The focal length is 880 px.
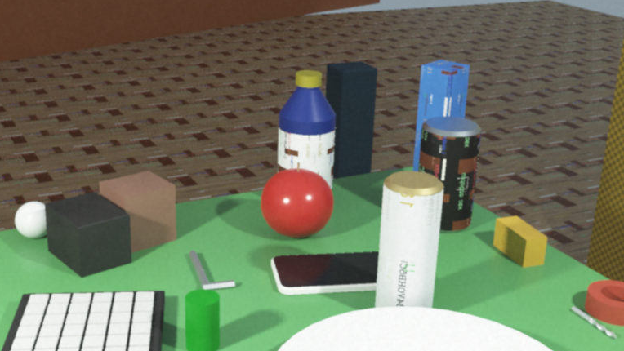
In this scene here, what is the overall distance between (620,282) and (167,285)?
44.4 centimetres

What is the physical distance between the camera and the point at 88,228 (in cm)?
85.8

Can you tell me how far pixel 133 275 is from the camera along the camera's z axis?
0.879 meters

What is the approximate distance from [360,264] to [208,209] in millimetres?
229

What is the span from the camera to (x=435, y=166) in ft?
3.205

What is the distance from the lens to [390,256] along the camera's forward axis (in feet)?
2.587

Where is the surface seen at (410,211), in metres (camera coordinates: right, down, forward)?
(0.086, 0.032, 0.766)

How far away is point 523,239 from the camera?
92.2cm

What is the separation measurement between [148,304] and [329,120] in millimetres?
336

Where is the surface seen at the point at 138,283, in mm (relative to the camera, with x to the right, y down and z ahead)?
(-171, 107, 864)

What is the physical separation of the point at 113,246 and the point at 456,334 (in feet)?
1.155

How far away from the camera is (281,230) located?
95.4 centimetres

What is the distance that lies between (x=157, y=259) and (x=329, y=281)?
186mm

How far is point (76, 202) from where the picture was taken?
907 millimetres

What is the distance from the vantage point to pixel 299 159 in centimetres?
102.4

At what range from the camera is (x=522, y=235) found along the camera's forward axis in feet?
3.046

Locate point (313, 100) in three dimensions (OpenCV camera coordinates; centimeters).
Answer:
(0.1, -8.6, 101.3)
